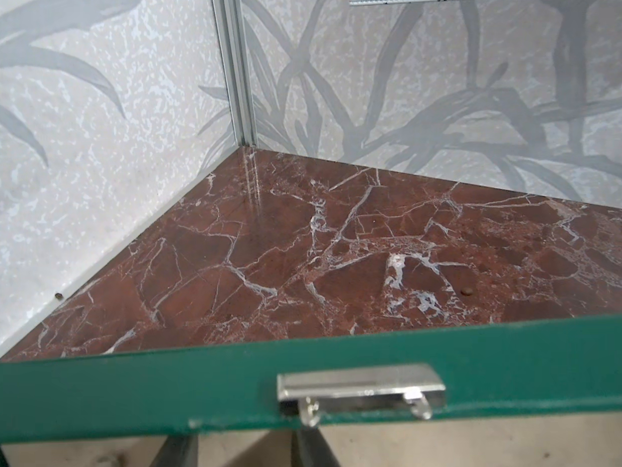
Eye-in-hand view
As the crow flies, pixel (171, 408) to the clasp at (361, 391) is 4.2 cm.
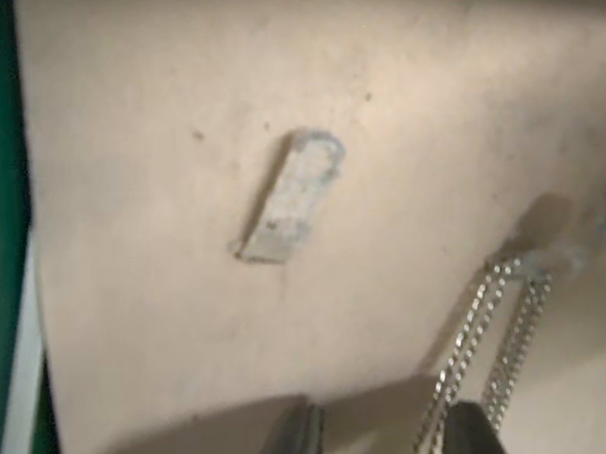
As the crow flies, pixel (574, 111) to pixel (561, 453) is 7.4 cm.
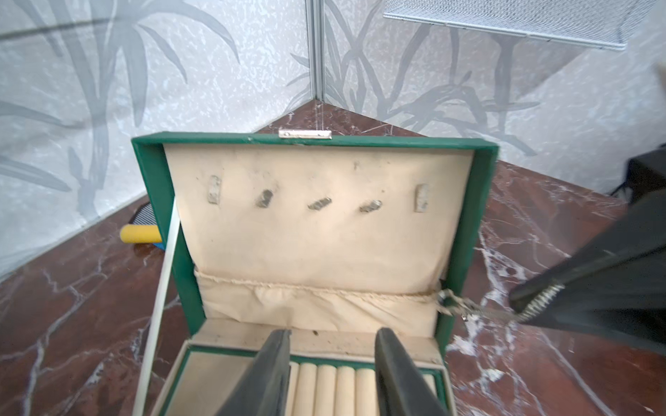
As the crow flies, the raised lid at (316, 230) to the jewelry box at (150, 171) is 12.3 cm.
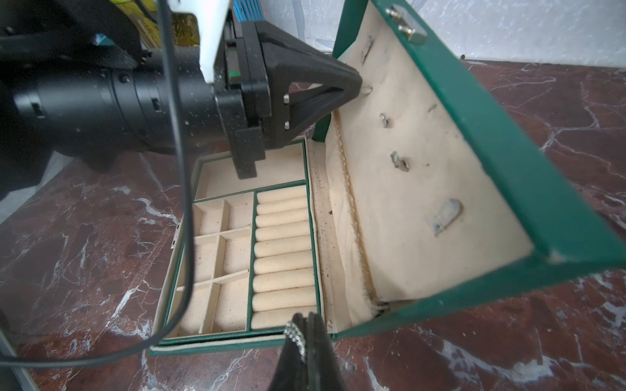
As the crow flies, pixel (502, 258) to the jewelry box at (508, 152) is 3.4 cm.
